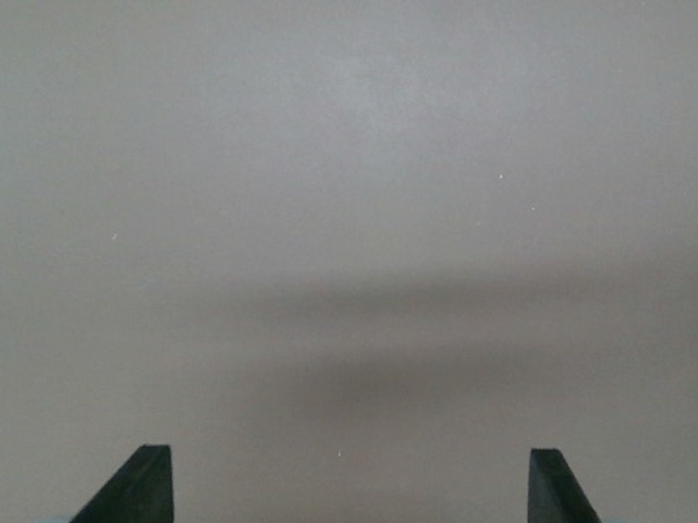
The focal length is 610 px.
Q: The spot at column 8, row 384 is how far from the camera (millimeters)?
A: 577 millimeters
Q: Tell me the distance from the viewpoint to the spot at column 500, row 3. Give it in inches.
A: 19.3 inches
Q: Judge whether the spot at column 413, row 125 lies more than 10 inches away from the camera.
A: yep
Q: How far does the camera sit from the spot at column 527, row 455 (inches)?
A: 21.5 inches
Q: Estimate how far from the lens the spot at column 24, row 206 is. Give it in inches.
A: 21.7 inches
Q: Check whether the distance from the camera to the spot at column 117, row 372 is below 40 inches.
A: yep
